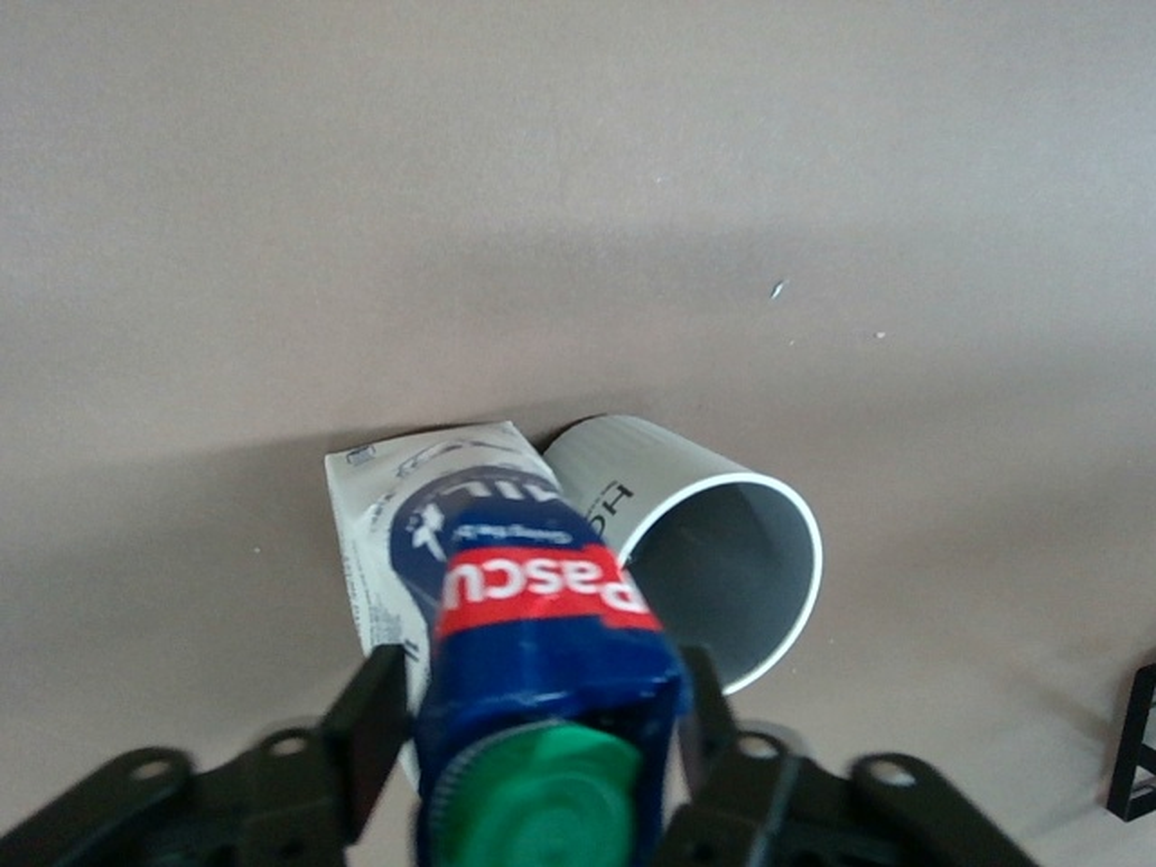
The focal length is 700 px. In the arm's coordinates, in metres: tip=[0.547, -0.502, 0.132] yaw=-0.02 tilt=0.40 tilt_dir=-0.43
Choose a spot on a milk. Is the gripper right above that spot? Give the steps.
Milk: at (517, 624)
Spot straight below the gripper: (539, 705)
Gap right in the picture ≈ -0.010 m
Gap up in the picture ≈ 0.035 m
Picture right, in the arm's axes = (cos(yaw), sin(yaw)) = (cos(-0.02), sin(-0.02)) = (1.000, -0.020)
Picture up, in the arm's axes = (-sin(yaw), cos(yaw)) = (0.020, 1.000)
Move = gap right · picture right + gap up · picture up = -0.010 · (1.000, -0.020) + 0.035 · (0.020, 1.000) = (-0.009, 0.035) m
New position = tip + move = (0.547, -0.502) + (-0.009, 0.035) = (0.538, -0.467) m
Length of the move = √((-0.009)² + 0.035²) = 0.036 m
Lined up (within 0.02 m)? 0.036 ≥ 0.02, so no
